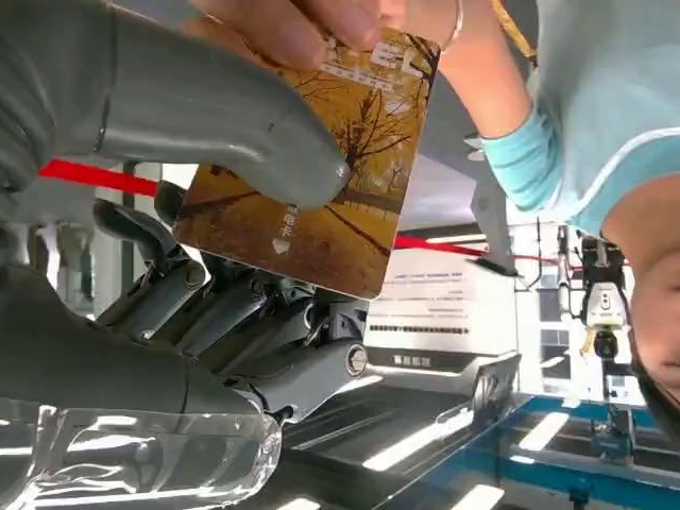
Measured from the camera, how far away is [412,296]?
673.7cm

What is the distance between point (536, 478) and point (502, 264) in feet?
5.437

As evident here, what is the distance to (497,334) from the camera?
602.4 cm

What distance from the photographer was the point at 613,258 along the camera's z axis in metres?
3.277

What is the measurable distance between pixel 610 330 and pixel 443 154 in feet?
5.608

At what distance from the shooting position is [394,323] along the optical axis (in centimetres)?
682.7

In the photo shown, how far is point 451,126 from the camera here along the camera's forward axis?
2.936 metres

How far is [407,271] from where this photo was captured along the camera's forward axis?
6823 mm

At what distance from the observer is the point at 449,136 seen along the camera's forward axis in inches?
121.85

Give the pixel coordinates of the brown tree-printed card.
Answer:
(374,159)

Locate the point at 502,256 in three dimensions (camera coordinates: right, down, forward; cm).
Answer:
(107.6, 1.1, 308.9)

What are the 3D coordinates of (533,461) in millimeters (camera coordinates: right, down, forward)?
(1427, 1525, 3395)

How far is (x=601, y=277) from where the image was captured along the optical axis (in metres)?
3.295
